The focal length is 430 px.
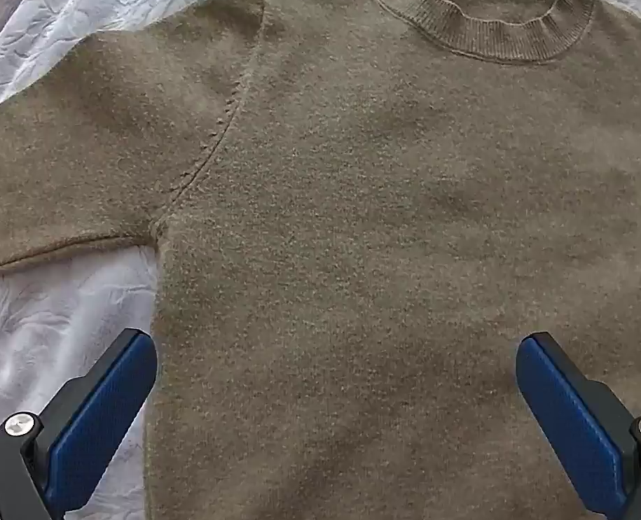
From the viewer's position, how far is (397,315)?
0.731 ft

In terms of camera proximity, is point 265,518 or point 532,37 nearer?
point 265,518

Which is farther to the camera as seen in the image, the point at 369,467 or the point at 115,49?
the point at 115,49

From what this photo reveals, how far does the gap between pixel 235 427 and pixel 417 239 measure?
0.142 m

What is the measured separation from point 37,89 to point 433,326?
0.315 meters

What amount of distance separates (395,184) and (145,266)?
15.2 centimetres

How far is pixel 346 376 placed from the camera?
21.8 cm

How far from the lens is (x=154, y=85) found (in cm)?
25.4

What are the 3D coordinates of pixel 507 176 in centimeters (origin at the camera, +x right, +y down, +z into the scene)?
(11.1, -4.7, 23.6)

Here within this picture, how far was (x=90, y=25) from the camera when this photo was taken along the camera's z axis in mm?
267

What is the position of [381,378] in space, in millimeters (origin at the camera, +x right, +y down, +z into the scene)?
(31, 62, 217)

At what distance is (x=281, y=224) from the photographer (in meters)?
0.238

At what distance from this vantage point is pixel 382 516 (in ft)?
0.658

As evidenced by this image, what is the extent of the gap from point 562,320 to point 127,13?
0.364 metres

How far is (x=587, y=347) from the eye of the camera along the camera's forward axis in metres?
0.209

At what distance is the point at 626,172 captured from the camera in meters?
0.234

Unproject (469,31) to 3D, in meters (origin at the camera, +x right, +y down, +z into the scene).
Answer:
(0.101, -0.152, 0.250)

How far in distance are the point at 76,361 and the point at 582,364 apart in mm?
293

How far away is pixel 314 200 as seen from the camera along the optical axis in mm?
239

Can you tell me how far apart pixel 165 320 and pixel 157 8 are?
0.740 ft

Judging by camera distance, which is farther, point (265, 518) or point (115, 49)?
point (115, 49)
